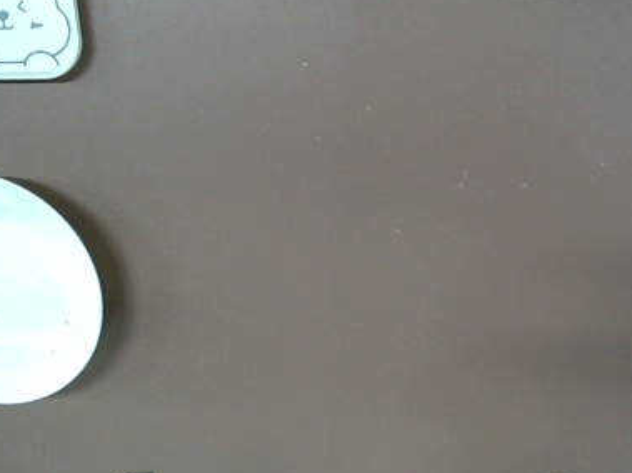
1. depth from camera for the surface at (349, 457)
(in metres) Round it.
Approximately 0.64 m.
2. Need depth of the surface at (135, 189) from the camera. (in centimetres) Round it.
Depth: 62 cm.
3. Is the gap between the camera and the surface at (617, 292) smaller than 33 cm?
No.
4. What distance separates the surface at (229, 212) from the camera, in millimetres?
Around 604 mm.
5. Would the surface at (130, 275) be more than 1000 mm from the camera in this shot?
No.
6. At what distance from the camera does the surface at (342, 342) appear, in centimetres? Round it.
I'd estimate 62 cm.
